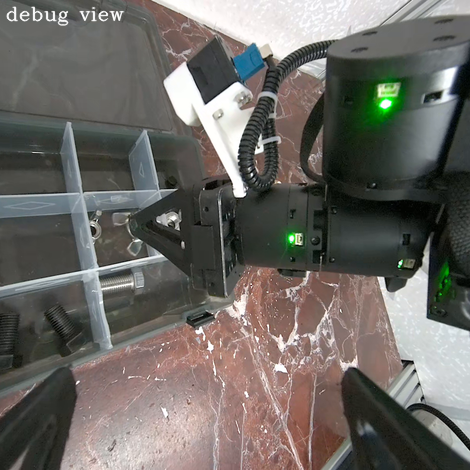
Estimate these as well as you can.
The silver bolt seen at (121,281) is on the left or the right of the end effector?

left

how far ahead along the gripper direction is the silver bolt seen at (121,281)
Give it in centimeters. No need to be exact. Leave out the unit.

16

